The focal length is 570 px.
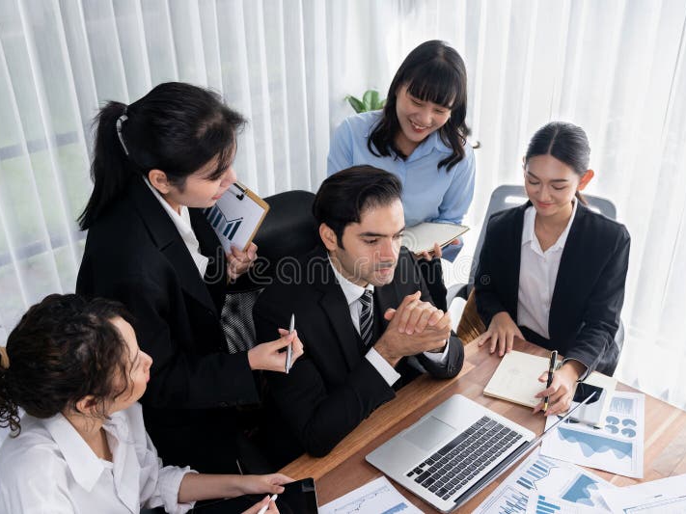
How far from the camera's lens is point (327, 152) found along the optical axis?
3.45 metres

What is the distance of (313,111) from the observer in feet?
10.8

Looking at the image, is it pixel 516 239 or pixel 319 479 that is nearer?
pixel 319 479

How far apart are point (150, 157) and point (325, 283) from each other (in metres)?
0.57

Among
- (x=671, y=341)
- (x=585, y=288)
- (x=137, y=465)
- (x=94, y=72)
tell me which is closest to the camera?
(x=137, y=465)

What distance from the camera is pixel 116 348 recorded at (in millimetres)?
1173

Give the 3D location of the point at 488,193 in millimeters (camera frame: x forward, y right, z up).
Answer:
(3441, 881, 385)

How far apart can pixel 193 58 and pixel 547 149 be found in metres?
1.68

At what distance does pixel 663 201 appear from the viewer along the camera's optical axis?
266 cm

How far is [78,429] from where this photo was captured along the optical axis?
122 centimetres

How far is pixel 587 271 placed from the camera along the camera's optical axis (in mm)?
1914

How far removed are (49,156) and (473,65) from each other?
88.4 inches

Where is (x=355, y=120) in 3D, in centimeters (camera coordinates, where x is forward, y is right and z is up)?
(243, 5, 58)

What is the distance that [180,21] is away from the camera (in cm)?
257

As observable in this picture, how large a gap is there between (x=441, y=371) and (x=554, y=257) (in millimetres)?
692

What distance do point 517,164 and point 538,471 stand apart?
2214 millimetres

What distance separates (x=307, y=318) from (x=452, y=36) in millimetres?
2364

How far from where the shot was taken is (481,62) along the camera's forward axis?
3176 mm

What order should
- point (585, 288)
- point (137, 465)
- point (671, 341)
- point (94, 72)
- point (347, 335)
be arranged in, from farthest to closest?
point (671, 341)
point (94, 72)
point (585, 288)
point (347, 335)
point (137, 465)

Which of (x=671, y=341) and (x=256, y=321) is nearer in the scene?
(x=256, y=321)

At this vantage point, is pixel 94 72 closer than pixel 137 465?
No

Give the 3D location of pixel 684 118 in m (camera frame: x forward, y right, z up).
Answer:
(2.48, 1.49, 0.61)

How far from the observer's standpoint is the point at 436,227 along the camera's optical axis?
2.29 m
